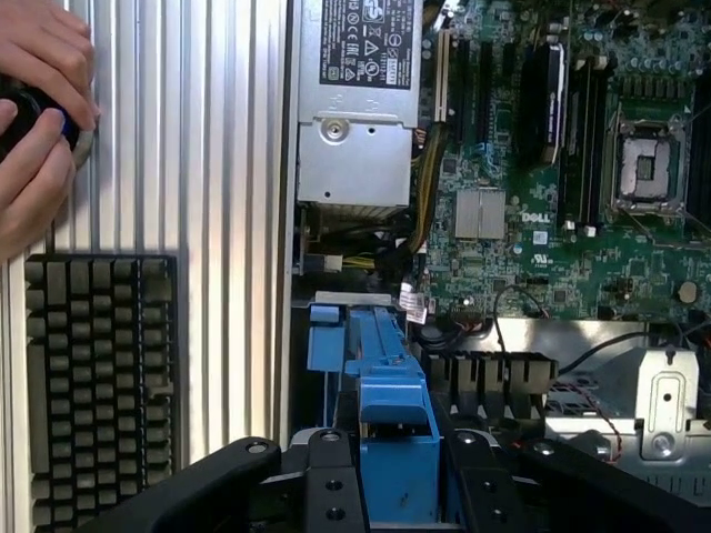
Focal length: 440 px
Q1. please estimate depth for point (289, 219)
A1. approx. 23.9 cm

Q2. From where this photo was taken, how far away is point (189, 97)?
A2. approx. 40.2 cm

Q3. What's the camera depth reading for point (529, 345)?
A3. approx. 41.9 cm

Q4. What is the distance between the camera and point (181, 134)?
A4. approx. 40.4 cm

Q5. Range to point (610, 24)?
A5. approx. 39.1 cm

Q6. Give me the direct distance from point (48, 450) to point (181, 134).
A6. approx. 30.5 cm

